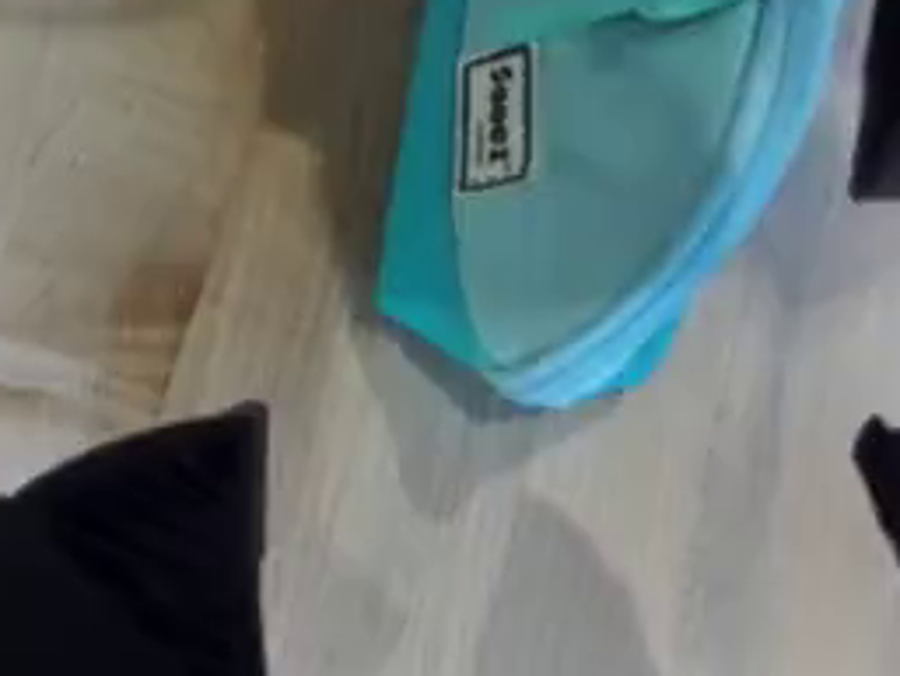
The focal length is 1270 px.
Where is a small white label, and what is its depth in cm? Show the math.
Location: (492, 75)
Edge pixels: (495, 54), (495, 187)
Size in pixels = 187 - 54 = 133 px
Real size ~ 3.1 cm
Distance from the camera = focal length * real size / size in pixels = 1270 * 3.1 / 133 = 29.6 cm
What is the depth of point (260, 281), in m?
0.307
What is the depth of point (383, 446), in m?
0.306
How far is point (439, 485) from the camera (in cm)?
30.7
